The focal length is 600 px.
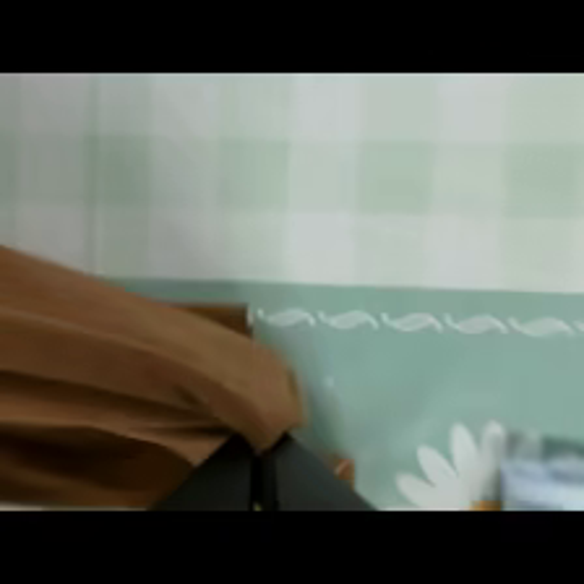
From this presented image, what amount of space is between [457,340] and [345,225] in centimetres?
9.4

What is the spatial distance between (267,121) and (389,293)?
0.413ft

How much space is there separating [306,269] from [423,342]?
0.082 m

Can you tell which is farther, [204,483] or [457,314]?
[457,314]

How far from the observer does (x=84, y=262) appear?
0.369m

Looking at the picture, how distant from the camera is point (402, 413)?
354mm

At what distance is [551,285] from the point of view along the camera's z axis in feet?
1.135

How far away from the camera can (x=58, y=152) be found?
36.7 centimetres

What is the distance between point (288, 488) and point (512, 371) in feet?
0.815

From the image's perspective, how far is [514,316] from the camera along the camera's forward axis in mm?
348

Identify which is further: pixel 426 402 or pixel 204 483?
pixel 426 402

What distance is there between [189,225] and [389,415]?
0.166 m

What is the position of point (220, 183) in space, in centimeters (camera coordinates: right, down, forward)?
(-2.0, -8.5, 36.1)

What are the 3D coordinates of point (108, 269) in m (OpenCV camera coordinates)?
(-0.090, -0.034, 0.368)

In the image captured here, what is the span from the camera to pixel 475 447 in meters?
0.349

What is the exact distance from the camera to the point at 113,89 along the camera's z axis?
363mm

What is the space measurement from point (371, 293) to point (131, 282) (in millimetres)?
146

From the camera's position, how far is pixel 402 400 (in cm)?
35.4

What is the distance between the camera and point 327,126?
0.353 m

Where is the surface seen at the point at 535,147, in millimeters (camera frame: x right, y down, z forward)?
(161, -101, 343)
